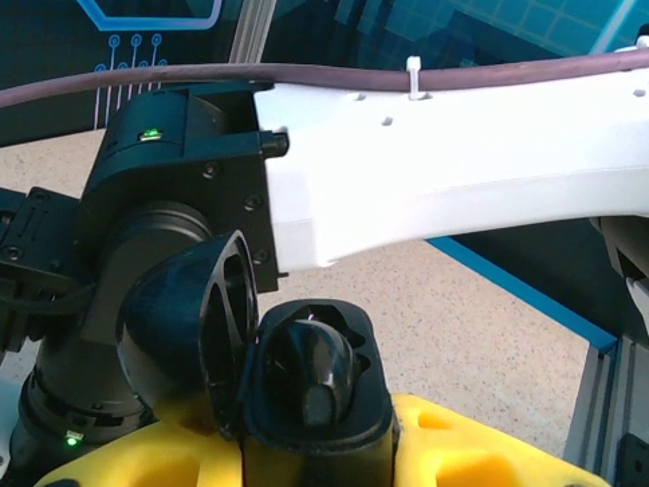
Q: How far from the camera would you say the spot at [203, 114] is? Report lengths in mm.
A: 184 millimeters
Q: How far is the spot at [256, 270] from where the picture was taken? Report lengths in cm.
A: 18.2 centimeters
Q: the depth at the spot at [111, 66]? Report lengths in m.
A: 0.708 meters
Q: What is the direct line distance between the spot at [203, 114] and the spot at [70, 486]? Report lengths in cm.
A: 14.4 centimeters
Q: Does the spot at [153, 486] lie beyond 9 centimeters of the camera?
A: No
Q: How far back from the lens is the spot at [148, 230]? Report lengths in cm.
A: 15.1 centimeters
